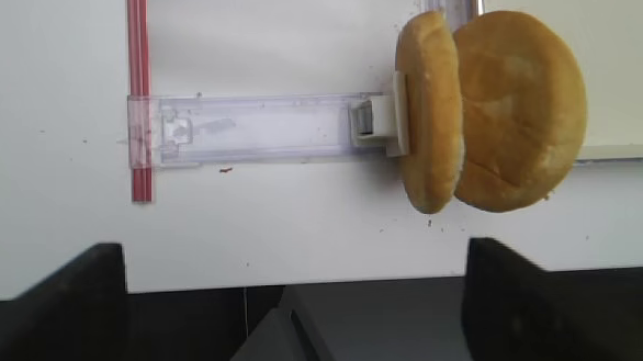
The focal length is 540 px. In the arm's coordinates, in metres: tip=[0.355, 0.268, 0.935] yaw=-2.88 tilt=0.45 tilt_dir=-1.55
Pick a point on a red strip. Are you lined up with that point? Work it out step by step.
Red strip: pixel (139, 69)
Spot straight below the gripper: (254, 226)
Error right in the picture ≈ -0.063 m
Error up in the picture ≈ 0.086 m
Picture right, in the arm's axes = (cos(yaw), sin(yaw)) = (cos(-2.88), sin(-2.88)) = (-0.966, -0.259)
Picture up, in the arm's axes = (-sin(yaw), cos(yaw)) = (0.259, -0.966)
Move = error right × picture right + error up × picture up = -0.063 × (-0.966, -0.259) + 0.086 × (0.259, -0.966) = (0.083, -0.067) m
Target = tip + move = (0.355, 0.268) + (0.083, -0.067) = (0.438, 0.201) m
Length of the move = √(0.083² + (-0.067)²) = 0.107 m
Lined up (within 0.02 m)? 0.107 ≥ 0.02, so no
